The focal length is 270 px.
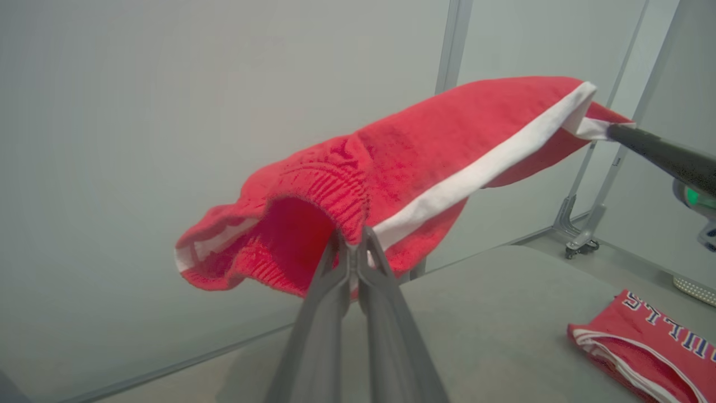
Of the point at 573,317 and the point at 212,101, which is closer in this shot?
the point at 212,101

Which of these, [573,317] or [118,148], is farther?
[573,317]

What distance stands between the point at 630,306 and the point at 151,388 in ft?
2.11

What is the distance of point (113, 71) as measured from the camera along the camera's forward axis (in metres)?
0.30

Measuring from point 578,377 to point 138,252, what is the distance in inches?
24.90

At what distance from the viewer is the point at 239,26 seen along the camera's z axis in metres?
0.34

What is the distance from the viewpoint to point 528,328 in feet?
1.34

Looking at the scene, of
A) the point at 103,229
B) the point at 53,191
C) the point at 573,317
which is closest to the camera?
the point at 53,191

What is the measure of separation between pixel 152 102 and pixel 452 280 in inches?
21.06

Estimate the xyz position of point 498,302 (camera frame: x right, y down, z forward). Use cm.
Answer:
(23.7, 14.9, 46.1)

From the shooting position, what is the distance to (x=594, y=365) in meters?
0.35

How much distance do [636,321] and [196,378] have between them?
1.914 ft

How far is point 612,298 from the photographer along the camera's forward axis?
489 mm

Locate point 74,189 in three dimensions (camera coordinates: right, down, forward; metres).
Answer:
(-0.356, -0.032, 0.328)

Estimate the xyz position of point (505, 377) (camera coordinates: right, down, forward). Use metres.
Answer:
(0.182, 0.202, 0.333)

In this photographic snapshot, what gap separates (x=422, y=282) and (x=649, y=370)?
30.7 centimetres

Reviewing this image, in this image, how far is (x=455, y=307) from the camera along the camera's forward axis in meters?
0.44

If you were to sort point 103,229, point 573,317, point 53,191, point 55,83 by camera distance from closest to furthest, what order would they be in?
point 55,83
point 53,191
point 103,229
point 573,317

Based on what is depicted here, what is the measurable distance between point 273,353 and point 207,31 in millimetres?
412

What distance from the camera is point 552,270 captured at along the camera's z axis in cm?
57.2

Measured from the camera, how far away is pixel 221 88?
14.33 inches

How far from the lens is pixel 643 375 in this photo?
30.1cm

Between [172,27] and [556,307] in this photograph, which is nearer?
[172,27]
